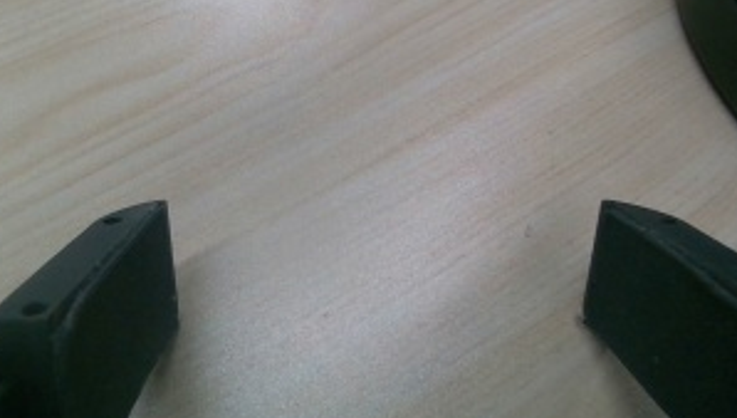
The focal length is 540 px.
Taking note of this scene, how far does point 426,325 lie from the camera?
115 mm

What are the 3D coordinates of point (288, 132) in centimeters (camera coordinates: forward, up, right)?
(13.2, 1.9, -2.0)

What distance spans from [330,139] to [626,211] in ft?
0.23

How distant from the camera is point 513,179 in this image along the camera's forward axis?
0.13 meters

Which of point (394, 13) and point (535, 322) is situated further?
point (394, 13)

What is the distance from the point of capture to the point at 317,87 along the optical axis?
0.14 metres

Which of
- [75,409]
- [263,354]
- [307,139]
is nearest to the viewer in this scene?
[75,409]

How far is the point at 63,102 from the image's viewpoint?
0.13m

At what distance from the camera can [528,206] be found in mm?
128

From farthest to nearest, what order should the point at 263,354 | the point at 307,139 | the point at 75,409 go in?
1. the point at 307,139
2. the point at 263,354
3. the point at 75,409

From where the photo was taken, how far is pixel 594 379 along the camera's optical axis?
0.11 metres

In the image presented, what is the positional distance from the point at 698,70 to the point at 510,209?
6.8 cm

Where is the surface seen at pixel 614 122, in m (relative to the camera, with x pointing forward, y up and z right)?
(0.139, 0.022, 0.061)

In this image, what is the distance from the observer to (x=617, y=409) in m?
0.11

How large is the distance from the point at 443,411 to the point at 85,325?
7.1 centimetres

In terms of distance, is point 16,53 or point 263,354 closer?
point 263,354

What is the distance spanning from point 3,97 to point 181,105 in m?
0.05

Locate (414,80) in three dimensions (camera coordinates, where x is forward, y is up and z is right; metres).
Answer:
(0.141, 0.034, 0.012)

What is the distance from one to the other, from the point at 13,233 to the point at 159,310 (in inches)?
2.23

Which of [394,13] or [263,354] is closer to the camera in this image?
[263,354]

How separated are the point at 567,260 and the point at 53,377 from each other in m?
0.10

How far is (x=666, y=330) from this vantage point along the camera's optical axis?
0.08m

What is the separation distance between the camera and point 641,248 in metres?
0.09
